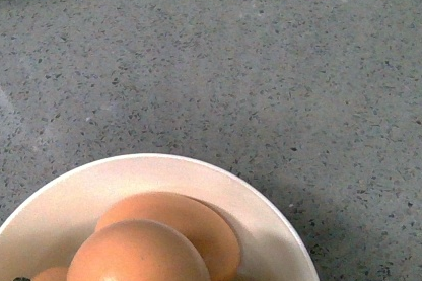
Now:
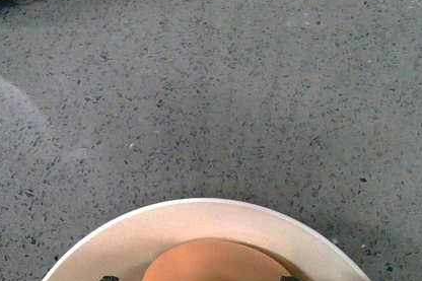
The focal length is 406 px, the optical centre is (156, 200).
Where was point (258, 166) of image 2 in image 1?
[202, 137]
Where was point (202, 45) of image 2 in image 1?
[155, 29]
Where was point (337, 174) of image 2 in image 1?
[271, 145]
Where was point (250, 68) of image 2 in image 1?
[198, 51]
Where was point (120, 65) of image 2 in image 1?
[79, 46]
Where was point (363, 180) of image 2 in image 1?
[294, 149]
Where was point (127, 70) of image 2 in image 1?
[85, 51]
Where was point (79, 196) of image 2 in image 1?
[38, 163]
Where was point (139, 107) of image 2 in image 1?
[96, 84]
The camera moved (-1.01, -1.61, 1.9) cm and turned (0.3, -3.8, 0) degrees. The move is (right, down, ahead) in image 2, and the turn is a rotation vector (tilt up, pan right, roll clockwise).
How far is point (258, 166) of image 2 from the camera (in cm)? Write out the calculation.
In image 1: (202, 137)
Lens distortion: small
Corrected for the turn = (202, 137) rotated by (-0.3, 3.8, 0) degrees = (229, 139)
Parallax in x = 229 − 258 = -29 px
Pixels from centre = 229 − 156 = 73 px
Depth = (focal length × move right − pixels from centre × move ahead) ÷ parallax = (406 × (-1.01) − 73 × 1.9) ÷ (-29) = (-410.06 − 138.7) ÷ (-29) = -548.76 ÷ (-29) = 18.9 cm
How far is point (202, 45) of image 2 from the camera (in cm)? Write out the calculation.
In image 1: (155, 29)
Lens distortion: small
Corrected for the turn = (155, 29) rotated by (-0.3, 3.8, 0) degrees = (182, 31)
Parallax in x = 182 − 202 = -20 px
Pixels from centre = 182 − 156 = 26 px
Depth = (focal length × move right − pixels from centre × move ahead) ÷ parallax = (406 × (-1.01) − 26 × 1.9) ÷ (-20) = (-410.06 − 49.4) ÷ (-20) = -459.46 ÷ (-20) = 23.0 cm
